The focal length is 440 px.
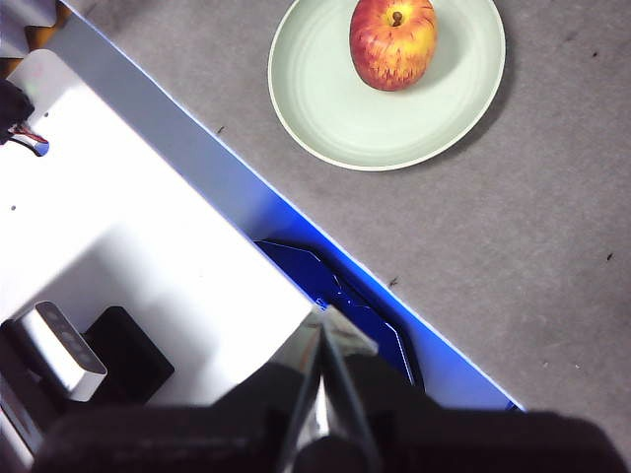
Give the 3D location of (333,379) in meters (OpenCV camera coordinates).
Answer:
(0.002, 0.034, 0.104)

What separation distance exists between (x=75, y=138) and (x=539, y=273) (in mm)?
457

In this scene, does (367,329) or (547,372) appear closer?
(547,372)

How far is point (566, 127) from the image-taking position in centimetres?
36.0

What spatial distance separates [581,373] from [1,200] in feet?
1.840

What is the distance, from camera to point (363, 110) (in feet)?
1.313

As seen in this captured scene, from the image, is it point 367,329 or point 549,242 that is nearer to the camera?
point 549,242

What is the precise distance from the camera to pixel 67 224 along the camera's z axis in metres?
0.443

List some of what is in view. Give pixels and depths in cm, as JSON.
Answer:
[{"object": "plate", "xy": [325, 109], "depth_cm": 40.6}, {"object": "apple", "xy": [393, 41], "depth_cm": 33.1}]

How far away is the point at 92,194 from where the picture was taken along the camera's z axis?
0.443m

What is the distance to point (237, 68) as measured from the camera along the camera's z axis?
436mm

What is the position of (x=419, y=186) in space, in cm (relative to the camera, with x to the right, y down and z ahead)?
(8.2, -4.1, 37.9)

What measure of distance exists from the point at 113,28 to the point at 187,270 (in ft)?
0.919

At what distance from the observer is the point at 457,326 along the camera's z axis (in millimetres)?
352

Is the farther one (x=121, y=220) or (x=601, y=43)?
(x=121, y=220)

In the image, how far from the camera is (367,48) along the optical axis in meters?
0.340

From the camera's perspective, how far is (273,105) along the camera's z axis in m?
0.422

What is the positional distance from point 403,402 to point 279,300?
0.310m
